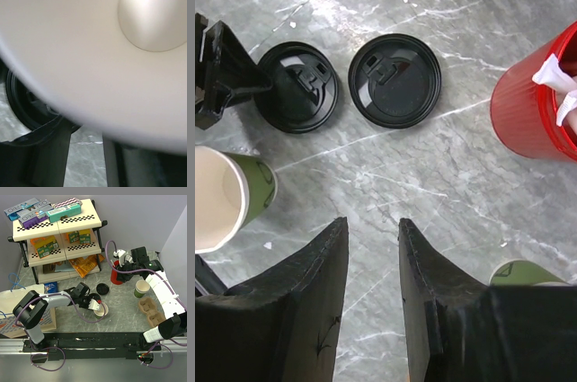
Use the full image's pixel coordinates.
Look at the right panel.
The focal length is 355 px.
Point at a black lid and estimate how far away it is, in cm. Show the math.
Location: (302, 89)
Edges: (291, 133), (303, 43)
Size in the image = √((303 − 291)² + (133 − 43)²) = 91 px
Real size ≈ 9.3 cm
Distance from the camera = focal length × real size / size in the image = 355 × 9.3 / 91 = 36.3 cm
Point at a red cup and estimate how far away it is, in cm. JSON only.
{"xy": [540, 112], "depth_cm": 24.3}
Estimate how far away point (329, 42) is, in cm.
37.6
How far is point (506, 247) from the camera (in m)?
0.389
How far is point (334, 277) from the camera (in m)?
0.108
